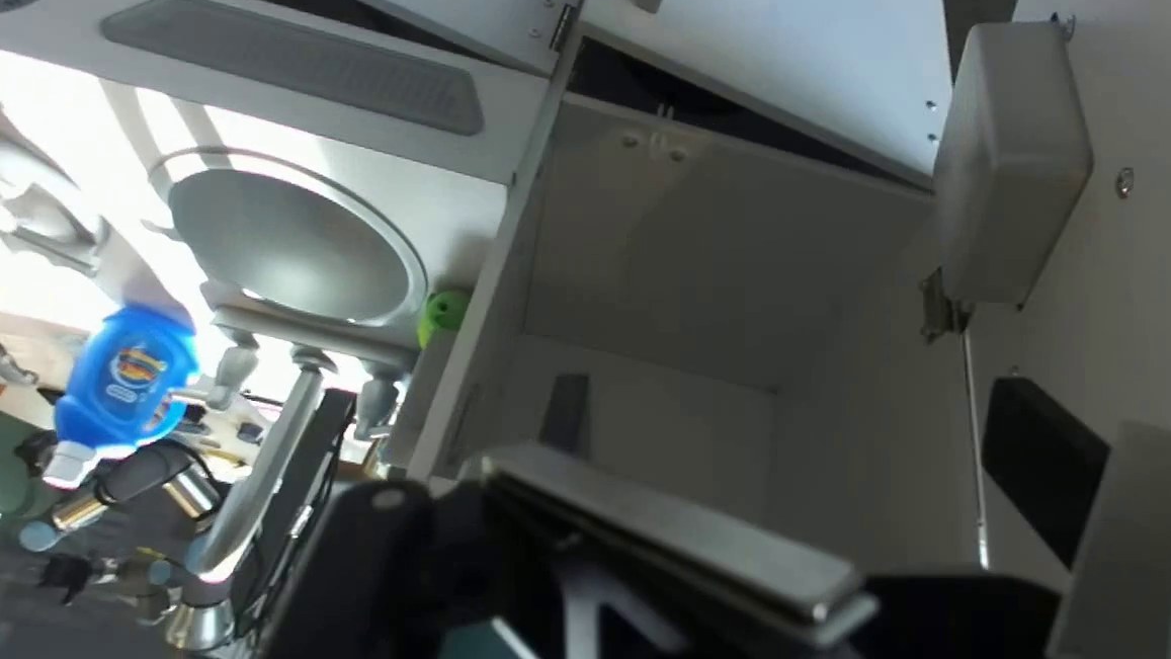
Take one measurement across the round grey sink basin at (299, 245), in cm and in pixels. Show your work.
True span ≈ 14.8 cm
Edges: (174, 223), (414, 269)
Span in pixels = √((414 - 174)² + (269 - 223)²) = 244 px
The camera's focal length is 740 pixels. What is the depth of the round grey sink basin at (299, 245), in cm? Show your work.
Distance = focal length · true span / span in pixels = 740 · 14.8 / 244 = 44.9 cm
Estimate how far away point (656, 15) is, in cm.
43.2
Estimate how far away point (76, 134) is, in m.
0.396
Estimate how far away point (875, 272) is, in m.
0.512
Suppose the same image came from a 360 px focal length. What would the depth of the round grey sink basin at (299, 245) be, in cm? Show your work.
Distance = focal length · true span / span in pixels = 360 · 14.8 / 244 = 21.8 cm
